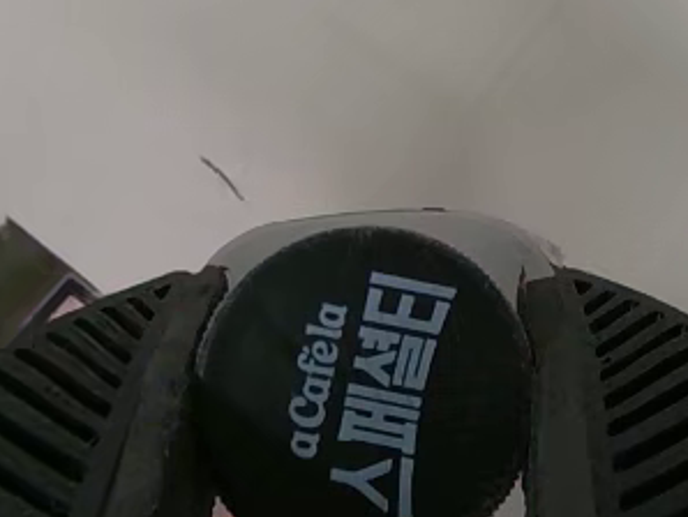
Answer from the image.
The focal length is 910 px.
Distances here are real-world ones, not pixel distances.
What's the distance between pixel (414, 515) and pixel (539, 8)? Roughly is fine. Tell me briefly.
roughly 11 inches
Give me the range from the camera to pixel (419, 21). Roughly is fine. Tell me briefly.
Pixel (419, 21) sits about 13 inches away.
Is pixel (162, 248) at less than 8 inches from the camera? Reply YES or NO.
NO
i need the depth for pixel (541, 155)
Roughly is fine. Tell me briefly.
Its depth is about 12 inches.
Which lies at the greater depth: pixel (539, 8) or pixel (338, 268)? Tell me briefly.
It's pixel (539, 8).
